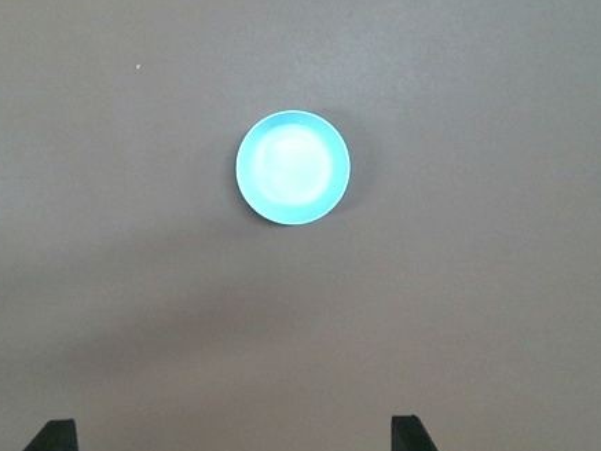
[request] From the blue bowl at x=293, y=167, how far is pixel x=552, y=101 in inches? Answer in a sentence.
[reply] The segment joining the blue bowl at x=293, y=167 and pixel x=552, y=101 has a length of 11.8 inches.
[request] How far is pixel x=396, y=77 from pixel x=202, y=154 in inches? Answer in a sentence.
[reply] As the crow flies, pixel x=396, y=77 to pixel x=202, y=154 is 9.2 inches.
[request] i need the depth for the blue bowl at x=293, y=167
(in inches) Answer in a sentence.
[reply] The camera is separated from the blue bowl at x=293, y=167 by 23.7 inches.
